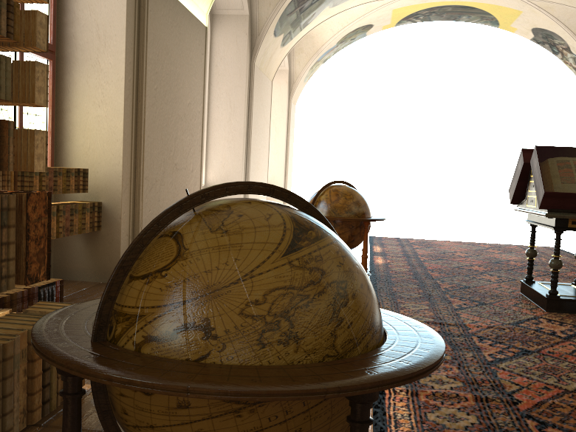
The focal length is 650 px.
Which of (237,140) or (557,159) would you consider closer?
(557,159)

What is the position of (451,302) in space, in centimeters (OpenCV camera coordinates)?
(199, 105, 798)

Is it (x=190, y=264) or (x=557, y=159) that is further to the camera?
(x=557, y=159)

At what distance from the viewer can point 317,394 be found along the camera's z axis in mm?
1511

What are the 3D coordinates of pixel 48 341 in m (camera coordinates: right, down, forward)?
(-0.65, 0.34, 1.77)

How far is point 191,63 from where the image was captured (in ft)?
35.1

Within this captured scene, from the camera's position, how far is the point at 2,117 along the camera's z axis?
23.1 feet

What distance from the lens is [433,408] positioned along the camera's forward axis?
4195 millimetres

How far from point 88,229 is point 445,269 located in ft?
20.0

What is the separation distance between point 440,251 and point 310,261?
12.6m

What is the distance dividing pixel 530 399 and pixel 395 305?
10.6 ft

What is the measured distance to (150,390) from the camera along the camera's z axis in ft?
4.89

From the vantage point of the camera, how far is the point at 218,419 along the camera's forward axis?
1.67 meters

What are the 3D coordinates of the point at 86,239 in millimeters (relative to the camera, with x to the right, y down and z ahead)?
(-2559, 301, 8280)

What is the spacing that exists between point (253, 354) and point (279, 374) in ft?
0.34

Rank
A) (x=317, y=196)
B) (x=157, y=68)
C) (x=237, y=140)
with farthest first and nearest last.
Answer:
1. (x=237, y=140)
2. (x=157, y=68)
3. (x=317, y=196)

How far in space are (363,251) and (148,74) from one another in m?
3.65

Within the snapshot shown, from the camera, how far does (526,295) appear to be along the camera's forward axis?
8.63 meters

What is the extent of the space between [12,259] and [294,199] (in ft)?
8.03

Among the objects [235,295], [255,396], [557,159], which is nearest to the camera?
[255,396]

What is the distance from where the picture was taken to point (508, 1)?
69.8 ft

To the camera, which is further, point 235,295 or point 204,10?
point 204,10

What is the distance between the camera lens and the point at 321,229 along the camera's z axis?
1.98m
